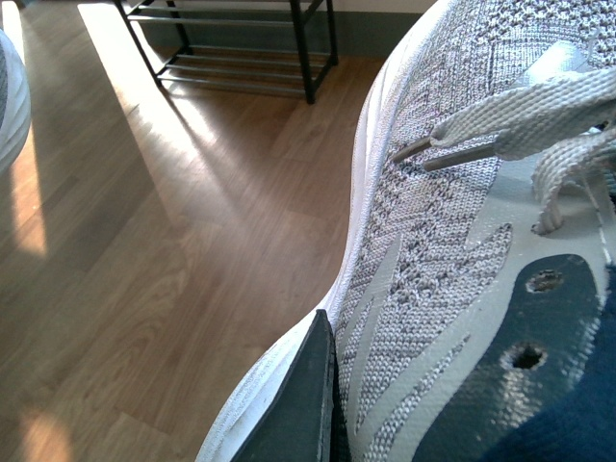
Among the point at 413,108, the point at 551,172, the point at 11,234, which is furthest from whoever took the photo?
the point at 11,234

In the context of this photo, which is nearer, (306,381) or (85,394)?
(306,381)

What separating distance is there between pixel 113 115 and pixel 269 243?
27.40 inches

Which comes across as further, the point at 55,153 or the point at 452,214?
the point at 55,153

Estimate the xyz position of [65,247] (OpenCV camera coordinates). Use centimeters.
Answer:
(-53.6, 2.7, 84.1)

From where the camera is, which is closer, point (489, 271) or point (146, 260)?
point (489, 271)

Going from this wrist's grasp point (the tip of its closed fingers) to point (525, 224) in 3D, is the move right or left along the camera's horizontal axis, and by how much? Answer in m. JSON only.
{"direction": "right", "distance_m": 0.033}

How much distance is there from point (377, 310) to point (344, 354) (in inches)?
0.44

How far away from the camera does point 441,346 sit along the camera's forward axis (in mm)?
67

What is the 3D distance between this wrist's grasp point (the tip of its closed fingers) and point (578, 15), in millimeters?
103

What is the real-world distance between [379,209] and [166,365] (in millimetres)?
633

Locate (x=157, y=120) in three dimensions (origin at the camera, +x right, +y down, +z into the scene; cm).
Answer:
(-41.3, -31.5, 104.4)

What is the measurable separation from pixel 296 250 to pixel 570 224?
0.657 m

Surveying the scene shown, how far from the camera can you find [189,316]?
0.682m

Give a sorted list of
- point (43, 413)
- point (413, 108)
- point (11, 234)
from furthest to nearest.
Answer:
point (11, 234) → point (43, 413) → point (413, 108)

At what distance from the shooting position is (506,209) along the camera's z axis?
0.249 feet

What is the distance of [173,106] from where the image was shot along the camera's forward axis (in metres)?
1.071

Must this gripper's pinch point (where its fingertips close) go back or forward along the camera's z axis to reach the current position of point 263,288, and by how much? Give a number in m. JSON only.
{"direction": "forward", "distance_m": 0.585}

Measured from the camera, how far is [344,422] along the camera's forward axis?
71 millimetres

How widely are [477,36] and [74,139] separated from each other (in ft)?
3.916

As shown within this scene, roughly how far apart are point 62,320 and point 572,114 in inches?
33.77

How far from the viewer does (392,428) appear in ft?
0.200

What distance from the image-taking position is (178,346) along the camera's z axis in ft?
2.136

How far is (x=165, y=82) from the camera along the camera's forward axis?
1.144 meters

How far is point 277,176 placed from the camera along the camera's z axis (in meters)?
0.849

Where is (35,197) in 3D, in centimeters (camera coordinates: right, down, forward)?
(-68.4, -9.5, 95.1)

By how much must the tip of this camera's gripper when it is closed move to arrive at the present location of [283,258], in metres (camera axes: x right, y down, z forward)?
(-0.054, 0.020, 0.615)
